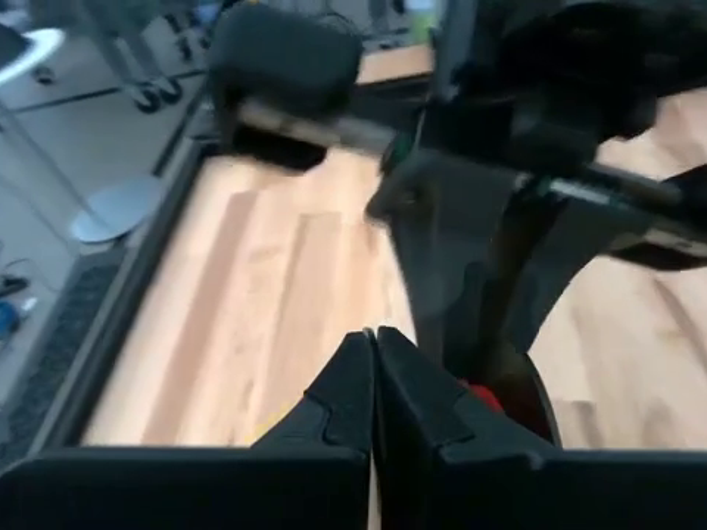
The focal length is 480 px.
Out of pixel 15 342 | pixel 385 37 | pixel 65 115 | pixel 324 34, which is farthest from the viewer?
pixel 65 115

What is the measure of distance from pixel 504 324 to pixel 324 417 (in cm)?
9.0

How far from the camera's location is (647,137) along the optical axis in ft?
1.41

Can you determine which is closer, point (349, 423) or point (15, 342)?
point (349, 423)

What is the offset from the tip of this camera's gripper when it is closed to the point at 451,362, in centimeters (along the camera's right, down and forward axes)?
(2.3, 0.8, 2.7)

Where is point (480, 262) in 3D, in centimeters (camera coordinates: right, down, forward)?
(3.6, -0.1, 13.9)

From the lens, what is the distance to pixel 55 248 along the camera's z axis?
70.93 inches

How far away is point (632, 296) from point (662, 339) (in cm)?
3.6

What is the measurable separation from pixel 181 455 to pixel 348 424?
0.03 meters

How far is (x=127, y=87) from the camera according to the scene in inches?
92.18

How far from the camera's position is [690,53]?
0.12m

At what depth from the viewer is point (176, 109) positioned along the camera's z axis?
2.33m

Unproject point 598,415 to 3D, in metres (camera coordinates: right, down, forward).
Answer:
(0.146, 0.090, 0.288)

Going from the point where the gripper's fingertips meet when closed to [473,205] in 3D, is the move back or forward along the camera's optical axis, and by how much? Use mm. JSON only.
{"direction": "forward", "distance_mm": 23}

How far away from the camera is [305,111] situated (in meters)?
0.14

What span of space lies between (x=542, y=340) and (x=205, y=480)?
0.33m

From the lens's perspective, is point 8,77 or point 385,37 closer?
point 8,77

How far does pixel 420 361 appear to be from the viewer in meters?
0.09

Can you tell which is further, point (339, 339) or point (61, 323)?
point (61, 323)

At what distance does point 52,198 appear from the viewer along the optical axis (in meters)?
2.06

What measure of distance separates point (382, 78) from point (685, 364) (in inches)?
17.09

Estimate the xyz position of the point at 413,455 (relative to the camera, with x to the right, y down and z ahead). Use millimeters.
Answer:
(9, 28, 71)

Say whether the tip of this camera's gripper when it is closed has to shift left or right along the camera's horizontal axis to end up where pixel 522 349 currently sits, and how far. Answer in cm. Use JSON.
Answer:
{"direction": "right", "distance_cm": 4.4}

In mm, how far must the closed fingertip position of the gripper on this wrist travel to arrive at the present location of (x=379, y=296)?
272

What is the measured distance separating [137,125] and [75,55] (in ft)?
4.83

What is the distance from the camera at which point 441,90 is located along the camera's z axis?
0.467 ft

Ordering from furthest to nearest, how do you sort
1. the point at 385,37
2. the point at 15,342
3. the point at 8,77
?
the point at 385,37
the point at 15,342
the point at 8,77
